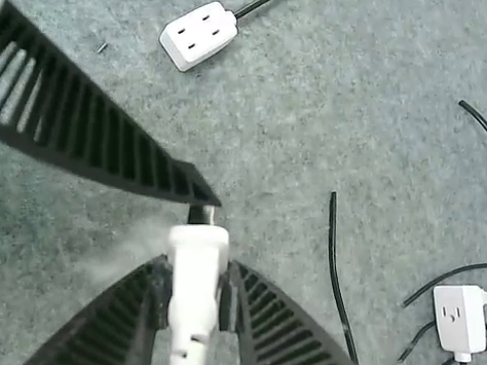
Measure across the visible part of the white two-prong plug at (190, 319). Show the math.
Actual size ≈ 1.3 cm
Endpoints: (167, 319), (218, 321)
Size in pixels = sqrt((218 - 167)^2 + (321 - 319)^2) = 51 px
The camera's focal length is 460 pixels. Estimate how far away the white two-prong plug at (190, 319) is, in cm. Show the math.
Depth = focal length * actual size / size in pixels = 460 * 1.3 / 51 = 11.7 cm
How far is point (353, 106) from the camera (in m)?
0.388
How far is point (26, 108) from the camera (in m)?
0.086
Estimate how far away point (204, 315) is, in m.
0.116
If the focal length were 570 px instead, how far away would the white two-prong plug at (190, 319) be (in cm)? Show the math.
Depth = focal length * actual size / size in pixels = 570 * 1.3 / 51 = 14.5 cm
